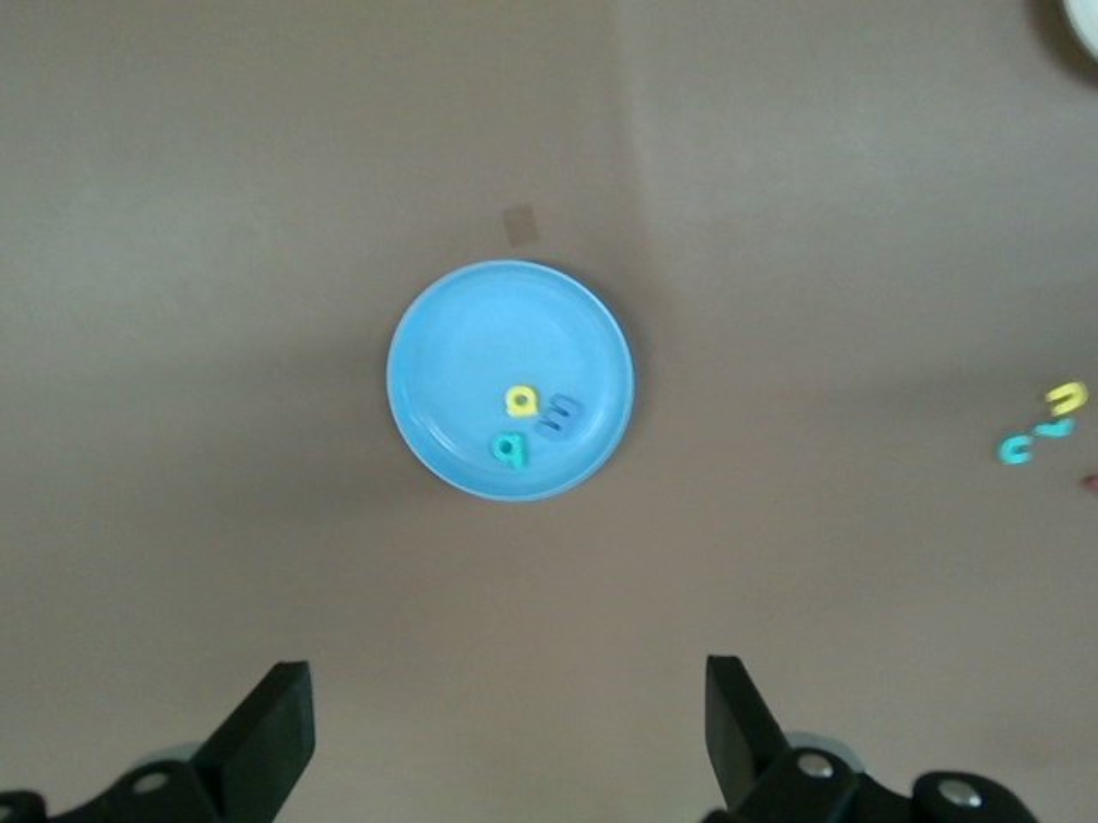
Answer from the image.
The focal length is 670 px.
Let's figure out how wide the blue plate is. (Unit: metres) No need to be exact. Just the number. 0.20
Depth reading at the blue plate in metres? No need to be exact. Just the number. 0.56
